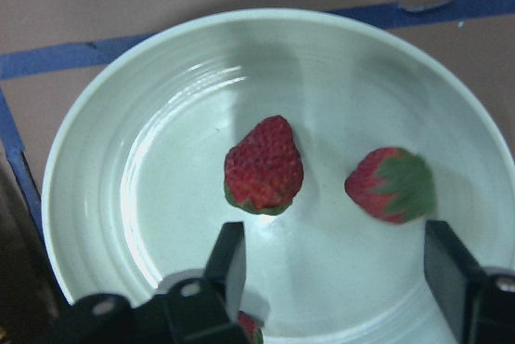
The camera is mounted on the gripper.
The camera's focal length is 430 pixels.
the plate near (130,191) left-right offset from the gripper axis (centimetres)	left: 9.0
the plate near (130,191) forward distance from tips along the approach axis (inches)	1.3
